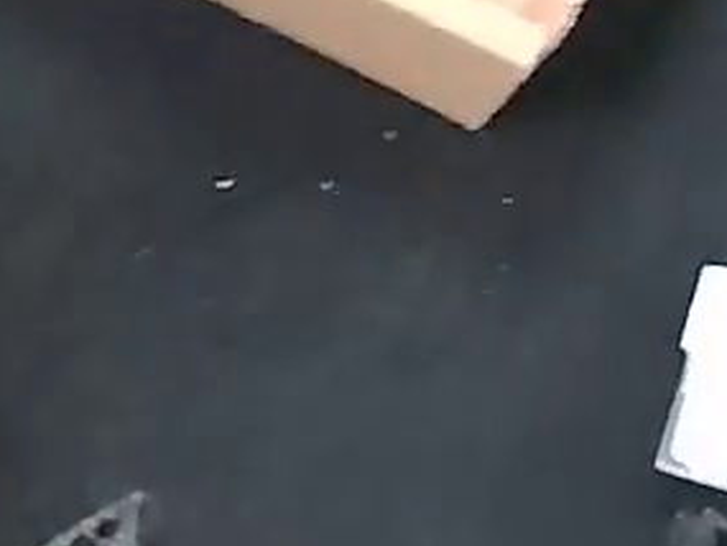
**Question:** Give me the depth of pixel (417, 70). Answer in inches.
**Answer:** 8.7 in

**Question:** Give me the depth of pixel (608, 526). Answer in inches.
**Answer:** 9.2 in

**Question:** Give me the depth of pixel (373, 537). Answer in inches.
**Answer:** 9.2 in

